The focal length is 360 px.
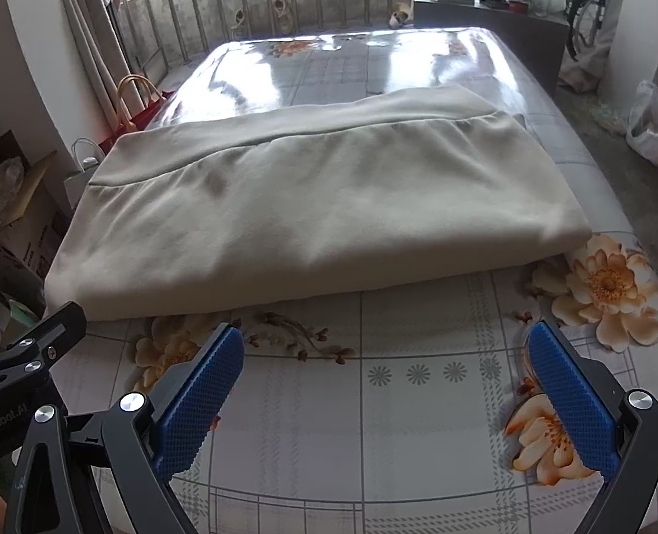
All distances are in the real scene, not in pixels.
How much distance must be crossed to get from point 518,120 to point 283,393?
0.36 meters

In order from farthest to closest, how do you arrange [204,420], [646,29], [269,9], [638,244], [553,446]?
[269,9] > [646,29] > [638,244] > [553,446] > [204,420]

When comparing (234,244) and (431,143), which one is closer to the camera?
(234,244)

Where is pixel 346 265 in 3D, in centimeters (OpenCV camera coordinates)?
(1.1, -0.1, 23.9)

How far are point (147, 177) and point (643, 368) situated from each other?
1.595ft

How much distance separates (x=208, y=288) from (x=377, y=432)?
0.15m

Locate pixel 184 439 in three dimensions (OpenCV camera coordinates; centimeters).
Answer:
(-3.8, 4.4, 7.8)

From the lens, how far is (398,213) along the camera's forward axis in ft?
0.83

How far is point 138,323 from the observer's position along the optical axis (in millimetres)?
276

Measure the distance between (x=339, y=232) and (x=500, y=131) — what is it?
199mm

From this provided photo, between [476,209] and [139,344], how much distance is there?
0.29 m

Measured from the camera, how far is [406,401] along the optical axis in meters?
0.21

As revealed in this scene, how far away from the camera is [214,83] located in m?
0.52

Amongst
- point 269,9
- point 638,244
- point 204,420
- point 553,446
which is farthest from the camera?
point 269,9

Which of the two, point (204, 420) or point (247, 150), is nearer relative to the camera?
point (204, 420)

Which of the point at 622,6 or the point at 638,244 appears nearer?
the point at 638,244

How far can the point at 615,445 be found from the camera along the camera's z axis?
52mm

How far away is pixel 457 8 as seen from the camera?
0.90 m

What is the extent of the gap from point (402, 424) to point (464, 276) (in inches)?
4.81

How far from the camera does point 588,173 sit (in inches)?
11.56

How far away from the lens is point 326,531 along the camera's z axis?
0.568 ft

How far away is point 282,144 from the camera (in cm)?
29.6

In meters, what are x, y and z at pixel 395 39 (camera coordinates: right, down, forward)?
(0.109, -0.414, 0.546)
